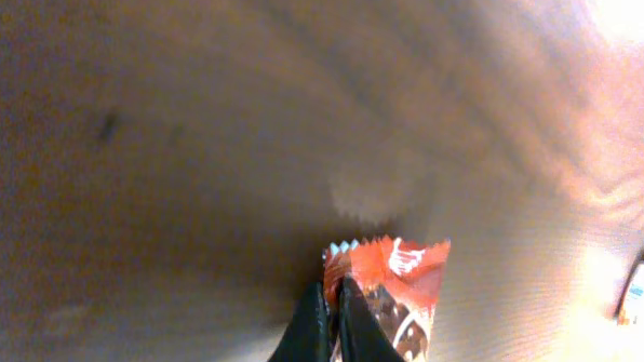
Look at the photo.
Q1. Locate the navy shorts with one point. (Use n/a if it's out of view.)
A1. n/a

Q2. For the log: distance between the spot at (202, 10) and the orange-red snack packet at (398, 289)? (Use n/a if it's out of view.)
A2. That's roughly 92 mm.

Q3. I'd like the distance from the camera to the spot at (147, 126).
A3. Maybe 62 mm.

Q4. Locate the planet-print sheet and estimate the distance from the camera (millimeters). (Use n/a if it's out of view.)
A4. n/a

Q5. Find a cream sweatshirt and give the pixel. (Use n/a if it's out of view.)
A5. n/a

